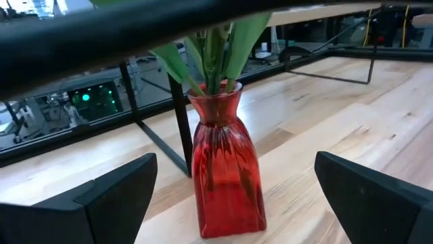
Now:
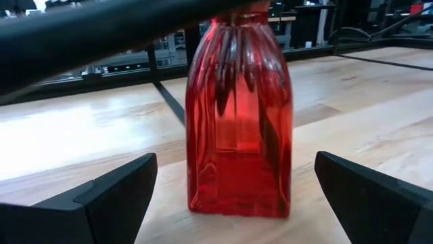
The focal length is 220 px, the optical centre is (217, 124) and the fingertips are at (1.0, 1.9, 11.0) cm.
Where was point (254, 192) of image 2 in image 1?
[242, 217]
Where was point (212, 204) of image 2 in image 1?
[216, 229]
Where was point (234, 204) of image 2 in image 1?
[230, 226]
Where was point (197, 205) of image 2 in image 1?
[206, 233]
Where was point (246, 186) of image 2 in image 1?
[236, 215]
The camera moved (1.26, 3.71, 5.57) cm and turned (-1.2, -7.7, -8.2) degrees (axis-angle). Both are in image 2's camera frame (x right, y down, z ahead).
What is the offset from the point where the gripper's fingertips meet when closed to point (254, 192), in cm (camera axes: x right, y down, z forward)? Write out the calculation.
In image 1: (242, 217)
Lens distortion: small
Corrected for the turn = (242, 217) rotated by (1.2, 7.7, 8.2) degrees = (259, 218)
Parallax in y = 218 - 192 = 26 px
Pixels from centre = 218 - 124 = 94 px
Depth = (focal length * move down - pixels from centre * move ahead) / parallax = (220 * 3.71 - 94 * 5.57) / 26 = (816.2 - 523.58) / 26 = 292.62 / 26 = 11.3 cm
Right of the camera = (x - centre x) * depth / focal length = (254 - 217) * 11.3 / 220 = 1.9 cm
Down from the camera = (y - centre y) * depth / focal length = (192 - 124) * 11.3 / 220 = 3.5 cm
From the fingertips = (right, down, depth) - fingertips = (1.9, 3.5, 11.3) - (1.0, 1.9, 11.0) = (0.9, 1.6, 0.3) cm
Between the fingers? maybe
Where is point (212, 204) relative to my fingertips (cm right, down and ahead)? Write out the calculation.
In image 1: (216, 229)
Lens distortion: small
Corrected for the turn = (216, 229) rotated by (1.2, 7.7, 8.2) degrees = (231, 225)
Parallax in y = 225 - 204 = 21 px
Pixels from centre = 225 - 124 = 101 px
Depth = (focal length * move down - pixels from centre * move ahead) / parallax = (220 * 3.71 - 101 * 5.57) / 21 = (816.2 - 562.57) / 21 = 253.63 / 21 = 12.1 cm
Right of the camera = (x - centre x) * depth / focal length = (212 - 217) * 12.1 / 220 = -0.3 cm
Down from the camera = (y - centre y) * depth / focal length = (204 - 124) * 12.1 / 220 = 4.4 cm
From the fingertips = (right, down, depth) - fingertips = (-0.3, 4.4, 12.1) - (1.0, 1.9, 11.0) = (-1.3, 2.5, 1.1) cm
Between the fingers? no
